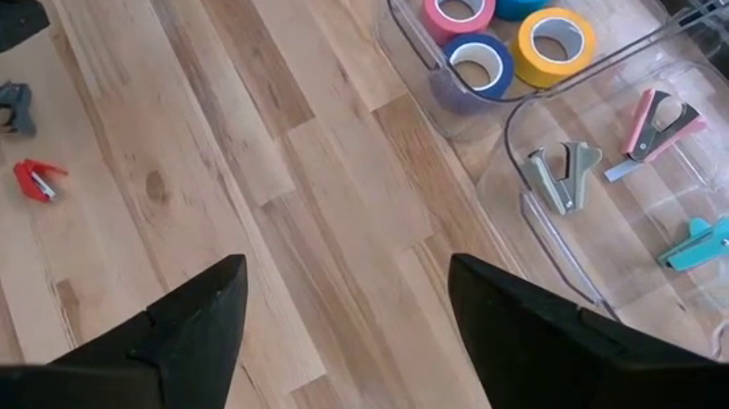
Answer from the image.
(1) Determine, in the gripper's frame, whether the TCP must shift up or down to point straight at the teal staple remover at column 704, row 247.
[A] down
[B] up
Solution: [A]
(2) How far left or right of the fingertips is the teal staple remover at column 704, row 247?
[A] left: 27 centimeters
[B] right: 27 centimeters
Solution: [B]
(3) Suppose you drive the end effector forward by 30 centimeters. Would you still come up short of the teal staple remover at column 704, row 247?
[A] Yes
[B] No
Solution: [B]
